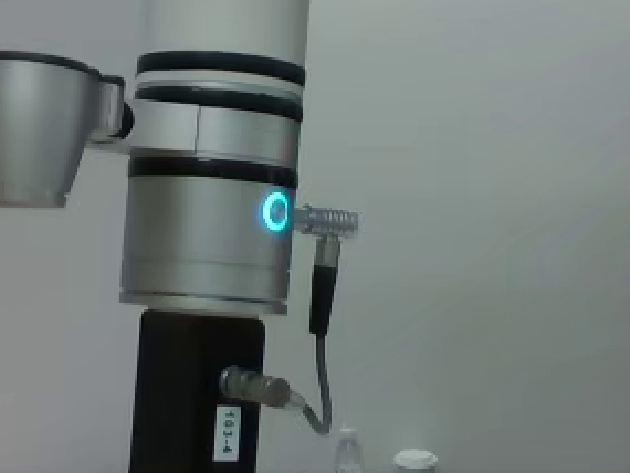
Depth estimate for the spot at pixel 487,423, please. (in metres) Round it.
~2.7 meters
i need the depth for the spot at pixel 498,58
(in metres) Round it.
~2.4 meters
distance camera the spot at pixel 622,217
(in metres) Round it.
~2.5 meters
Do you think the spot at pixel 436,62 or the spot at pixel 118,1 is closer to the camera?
The spot at pixel 118,1
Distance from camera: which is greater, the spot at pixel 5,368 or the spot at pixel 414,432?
The spot at pixel 414,432
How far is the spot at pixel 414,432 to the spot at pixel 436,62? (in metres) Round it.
~0.8 meters
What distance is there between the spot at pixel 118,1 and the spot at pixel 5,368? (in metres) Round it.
~0.2 meters
